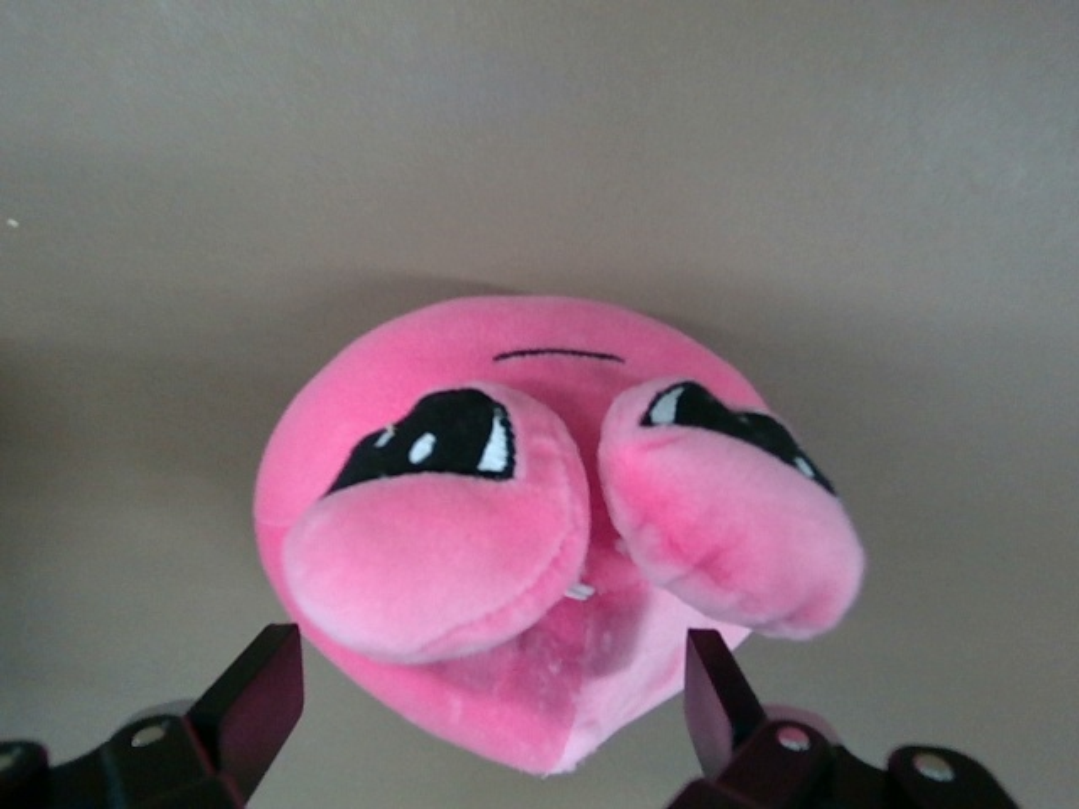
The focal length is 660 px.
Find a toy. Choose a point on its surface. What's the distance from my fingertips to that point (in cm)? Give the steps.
Where the fingertips would meet: pixel (500, 644), depth ~ 16.4 cm
Toy: pixel (518, 489), depth ~ 13.1 cm
Forward = object depth - fingertip depth = 13.1 - 16.4 = -3.3 cm
Right of the fingertips ~ 0.6 cm
Down from the fingertips ~ -4.3 cm
Straight-line distance = sqrt(forward**2 + right**2 + down**2) = sqrt((-3.3)**2 + 0.6**2 + (-4.3)**2) = 5.5 cm
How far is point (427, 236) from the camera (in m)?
0.260
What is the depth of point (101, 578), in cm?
31.4
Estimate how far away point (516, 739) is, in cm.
17.8
